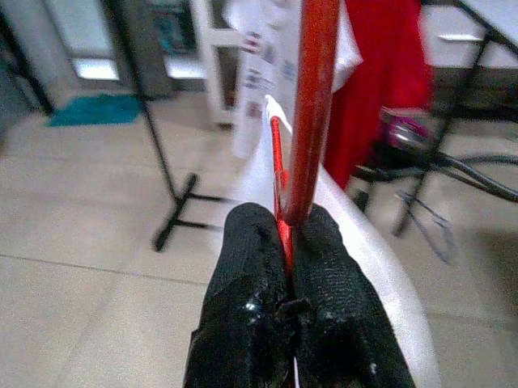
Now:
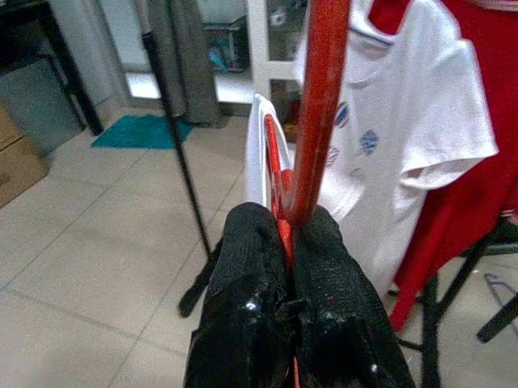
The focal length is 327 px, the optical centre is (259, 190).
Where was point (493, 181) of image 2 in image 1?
[368, 83]
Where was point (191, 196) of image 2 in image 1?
[155, 142]
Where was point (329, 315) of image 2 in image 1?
on the gripper
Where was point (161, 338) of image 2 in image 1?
[139, 269]
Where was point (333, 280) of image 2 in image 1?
on the gripper
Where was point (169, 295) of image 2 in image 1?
[142, 237]
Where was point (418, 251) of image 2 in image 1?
[333, 152]
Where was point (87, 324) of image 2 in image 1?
[68, 268]
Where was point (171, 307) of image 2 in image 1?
[146, 245]
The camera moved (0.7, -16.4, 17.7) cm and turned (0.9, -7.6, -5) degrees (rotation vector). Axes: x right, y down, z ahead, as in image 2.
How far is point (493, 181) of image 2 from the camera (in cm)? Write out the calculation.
In image 1: (368, 83)
Lens distortion: small
Without the rotation = (368, 83) rotated by (-0.9, 7.6, 5) degrees = (427, 95)
Parallax in y = 95 - 181 = -86 px
Pixels from centre = 95 - 190 = -95 px
Depth = (focal length × move down - pixels from centre × move ahead) / parallax = (327 × (-16.4) - (-95) × 17.7) / (-86) = (-5362.8 - (-1681.5)) / (-86) = -3681.3 / (-86) = 42.8 cm
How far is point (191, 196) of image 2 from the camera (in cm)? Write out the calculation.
In image 1: (155, 142)
Lens distortion: small
Without the rotation = (155, 142) rotated by (-0.9, 7.6, 5) degrees = (205, 142)
Parallax in y = 142 - 196 = -54 px
Pixels from centre = 142 - 190 = -48 px
Depth = (focal length × move down - pixels from centre × move ahead) / parallax = (327 × (-16.4) - (-48) × 17.7) / (-54) = (-5362.8 - (-849.6)) / (-54) = -4513.2 / (-54) = 83.6 cm
